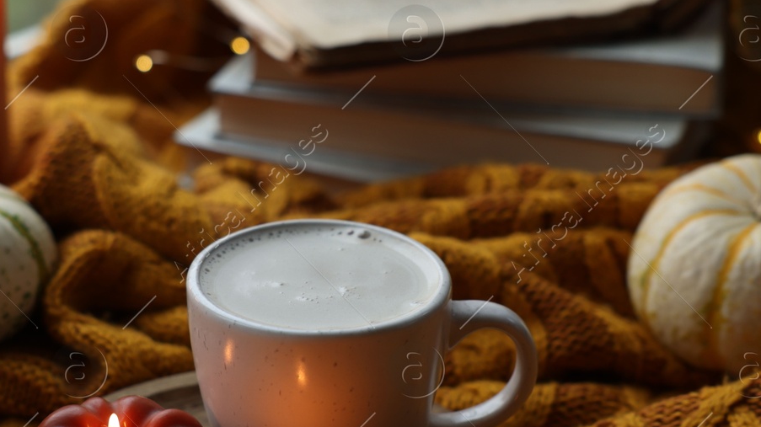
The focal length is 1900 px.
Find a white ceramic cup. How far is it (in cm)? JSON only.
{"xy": [344, 371], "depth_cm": 63.1}
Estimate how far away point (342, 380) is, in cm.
63.2
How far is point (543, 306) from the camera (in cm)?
77.0
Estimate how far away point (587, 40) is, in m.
0.881
